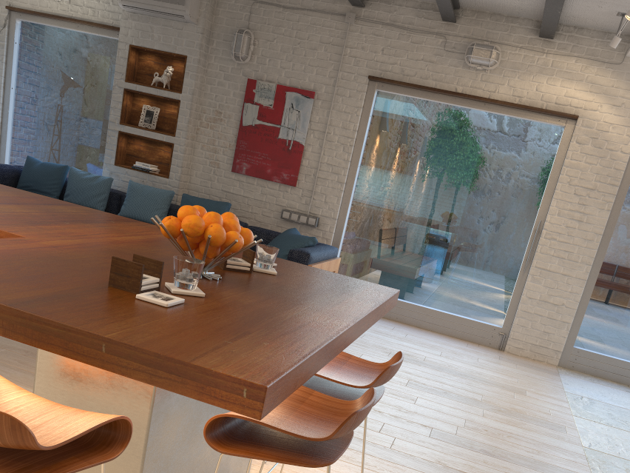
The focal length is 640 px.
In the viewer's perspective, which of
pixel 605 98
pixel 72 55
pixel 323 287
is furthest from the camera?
pixel 72 55

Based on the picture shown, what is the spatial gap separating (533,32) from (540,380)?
3.18 m

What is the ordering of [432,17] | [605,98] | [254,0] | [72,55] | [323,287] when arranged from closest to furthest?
[323,287], [605,98], [432,17], [254,0], [72,55]

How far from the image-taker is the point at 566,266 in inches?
249

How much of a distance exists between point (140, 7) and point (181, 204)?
200 centimetres

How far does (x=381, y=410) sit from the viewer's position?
3.93 metres

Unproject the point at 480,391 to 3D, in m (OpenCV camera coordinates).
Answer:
(1.27, 1.18, 4.84)

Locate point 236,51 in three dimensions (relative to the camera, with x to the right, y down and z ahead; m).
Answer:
(-0.79, -1.83, 7.01)

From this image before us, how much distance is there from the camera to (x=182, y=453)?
6.35ft

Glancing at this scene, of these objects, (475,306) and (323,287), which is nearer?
(323,287)

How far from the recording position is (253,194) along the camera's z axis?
23.6ft

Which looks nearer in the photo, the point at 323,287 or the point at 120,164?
the point at 323,287

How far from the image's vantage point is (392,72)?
674 cm

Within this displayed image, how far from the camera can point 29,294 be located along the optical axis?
150 centimetres

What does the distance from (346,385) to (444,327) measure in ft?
15.6

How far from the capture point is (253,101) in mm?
7112

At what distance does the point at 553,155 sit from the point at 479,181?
0.71 meters

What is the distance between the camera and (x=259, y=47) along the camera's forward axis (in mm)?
7111

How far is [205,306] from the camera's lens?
176 cm

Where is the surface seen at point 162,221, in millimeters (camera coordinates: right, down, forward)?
(-481, -44, 2074)

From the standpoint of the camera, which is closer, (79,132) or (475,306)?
(475,306)

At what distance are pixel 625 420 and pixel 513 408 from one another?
107cm

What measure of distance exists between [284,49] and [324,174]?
1303 mm
